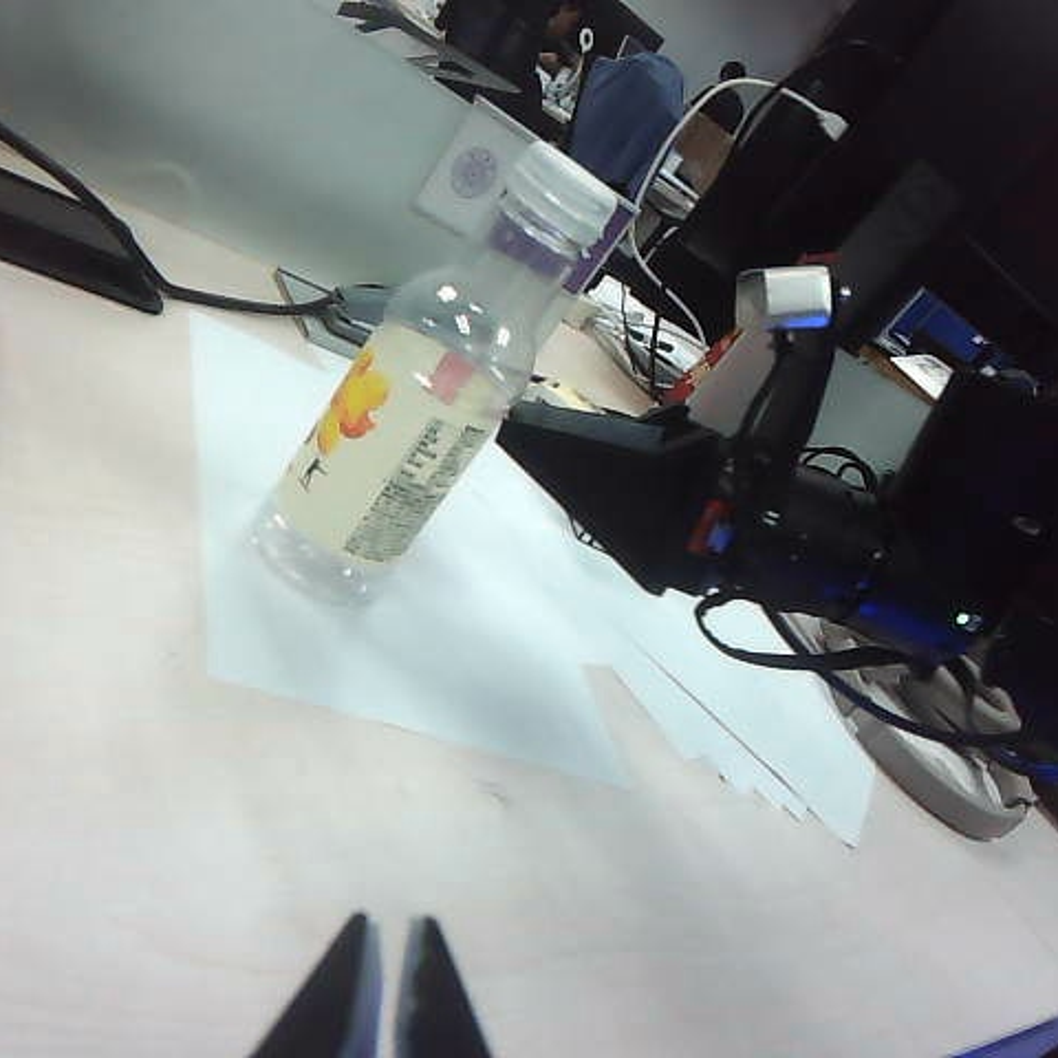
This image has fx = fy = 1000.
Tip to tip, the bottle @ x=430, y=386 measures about 0.204 metres.
